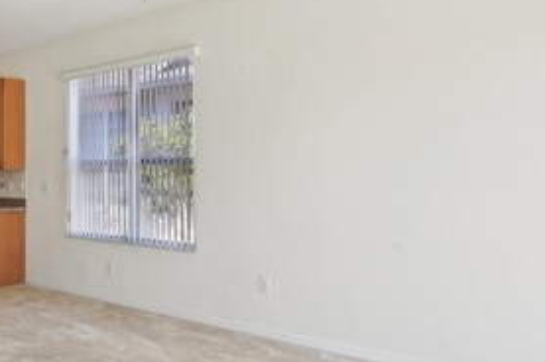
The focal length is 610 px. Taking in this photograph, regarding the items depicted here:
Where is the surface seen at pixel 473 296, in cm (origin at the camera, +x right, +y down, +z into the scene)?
(111, 66, 382)

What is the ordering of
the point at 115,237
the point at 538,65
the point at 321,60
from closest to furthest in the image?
the point at 538,65
the point at 321,60
the point at 115,237

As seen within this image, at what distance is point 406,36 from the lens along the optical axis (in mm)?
4002

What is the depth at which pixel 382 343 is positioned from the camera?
162 inches

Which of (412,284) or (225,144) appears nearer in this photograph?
(412,284)

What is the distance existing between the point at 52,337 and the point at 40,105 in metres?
2.88

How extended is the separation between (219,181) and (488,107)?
1.94m

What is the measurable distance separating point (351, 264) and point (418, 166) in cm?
78

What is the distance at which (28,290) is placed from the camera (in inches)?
233

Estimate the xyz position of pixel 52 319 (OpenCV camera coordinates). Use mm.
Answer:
(-1817, 1153, 4744)

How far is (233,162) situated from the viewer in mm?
4693

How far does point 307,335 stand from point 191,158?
164cm

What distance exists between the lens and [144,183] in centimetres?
528

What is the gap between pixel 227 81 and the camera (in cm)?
472

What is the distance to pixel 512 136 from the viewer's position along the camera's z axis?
371 centimetres

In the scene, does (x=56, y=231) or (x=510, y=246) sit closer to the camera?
(x=510, y=246)

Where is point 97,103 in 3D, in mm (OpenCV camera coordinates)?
(-1693, -752, 5642)

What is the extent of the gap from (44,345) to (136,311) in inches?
48.2

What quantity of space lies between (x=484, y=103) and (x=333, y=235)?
1.22m

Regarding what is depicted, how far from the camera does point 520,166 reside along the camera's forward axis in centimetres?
369

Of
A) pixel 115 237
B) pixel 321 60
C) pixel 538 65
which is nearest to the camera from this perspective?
pixel 538 65

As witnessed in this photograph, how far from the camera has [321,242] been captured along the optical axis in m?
4.33
